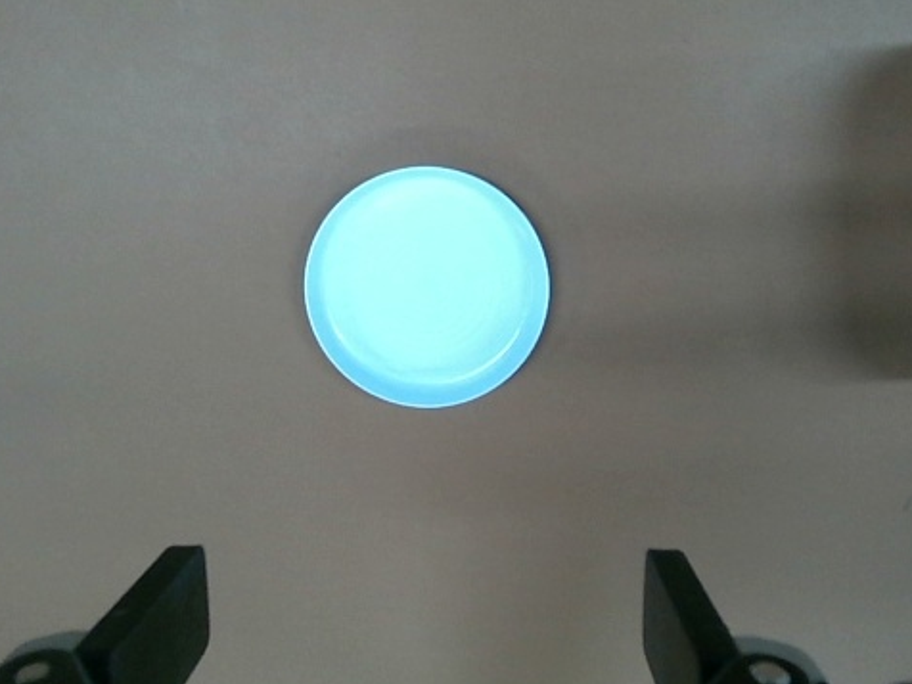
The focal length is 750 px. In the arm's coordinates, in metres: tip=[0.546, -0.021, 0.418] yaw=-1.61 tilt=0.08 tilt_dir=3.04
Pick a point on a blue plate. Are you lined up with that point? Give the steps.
Blue plate: at (430, 284)
Spot straight below the gripper: (461, 298)
Gap right in the image ≈ -0.023 m
Gap up in the image ≈ 0.011 m
Image right, in the arm's axes = (cos(yaw), sin(yaw)) = (cos(-1.61), sin(-1.61)) = (-0.039, -0.999)
Image up, in the arm's axes = (-sin(yaw), cos(yaw)) = (0.999, -0.039)
Move = gap right × image right + gap up × image up = -0.023 × (-0.039, -0.999) + 0.011 × (0.999, -0.039) = (0.012, 0.023) m
Goal = tip + move = (0.546, -0.021) + (0.012, 0.023) = (0.558, 0.002) m
Length of the move = √(0.012² + 0.023²) = 0.026 m
Lined up (within 0.02 m)? 0.026 ≥ 0.02, so no
